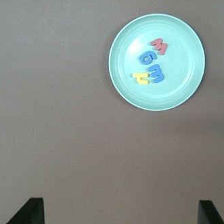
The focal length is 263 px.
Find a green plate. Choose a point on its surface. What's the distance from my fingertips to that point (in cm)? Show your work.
Where the fingertips would meet: pixel (121, 212), depth: about 16.4 cm
Green plate: pixel (190, 84), depth: about 56.0 cm
Forward = object depth - fingertip depth = 56.0 - 16.4 = 39.6 cm
Right of the fingertips: about 12.2 cm
Down from the fingertips: about -12.5 cm
Distance = sqrt(forward^2 + right^2 + down^2) = sqrt(39.6^2 + 12.2^2 + (-12.5)^2) = 43.3 cm
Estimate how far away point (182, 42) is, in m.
0.548
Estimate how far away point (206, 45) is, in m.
0.556
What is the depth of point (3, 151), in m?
0.635
